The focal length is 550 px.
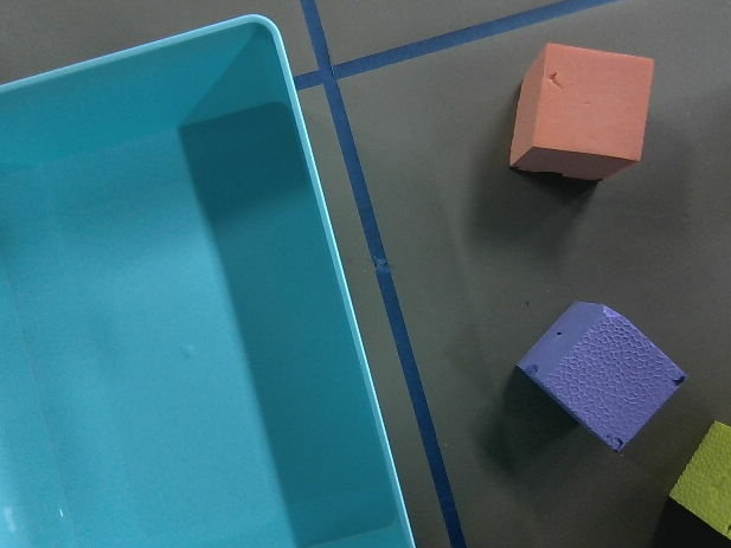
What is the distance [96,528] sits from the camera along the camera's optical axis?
1.254 ft

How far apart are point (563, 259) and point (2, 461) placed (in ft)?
1.28

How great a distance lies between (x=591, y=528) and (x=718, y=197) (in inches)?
9.59

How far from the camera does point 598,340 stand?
32.2 centimetres

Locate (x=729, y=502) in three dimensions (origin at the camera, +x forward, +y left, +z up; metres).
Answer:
(0.331, -0.219, -0.138)

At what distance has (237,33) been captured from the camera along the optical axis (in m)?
0.28

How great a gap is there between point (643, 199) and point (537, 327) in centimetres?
11.4

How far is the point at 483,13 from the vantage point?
1.244ft

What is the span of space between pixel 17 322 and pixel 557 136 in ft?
1.24

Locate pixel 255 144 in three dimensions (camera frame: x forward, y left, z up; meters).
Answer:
(0.380, 0.076, 0.089)

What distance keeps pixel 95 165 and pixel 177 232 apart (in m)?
0.07

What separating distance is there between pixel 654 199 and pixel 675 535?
0.762ft

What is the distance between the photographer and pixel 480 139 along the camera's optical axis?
1.244ft

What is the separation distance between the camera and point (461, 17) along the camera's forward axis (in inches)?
14.93

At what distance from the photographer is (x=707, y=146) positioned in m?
0.38

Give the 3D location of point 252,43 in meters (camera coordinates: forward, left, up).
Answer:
(0.297, 0.061, 0.125)

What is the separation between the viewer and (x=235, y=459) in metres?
0.38

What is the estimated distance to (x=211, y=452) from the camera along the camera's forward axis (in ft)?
1.25
